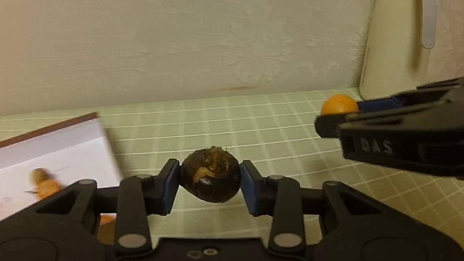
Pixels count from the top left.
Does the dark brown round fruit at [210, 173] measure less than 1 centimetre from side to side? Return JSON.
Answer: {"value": false}
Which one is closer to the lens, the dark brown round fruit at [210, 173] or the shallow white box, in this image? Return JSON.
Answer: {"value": "dark brown round fruit"}
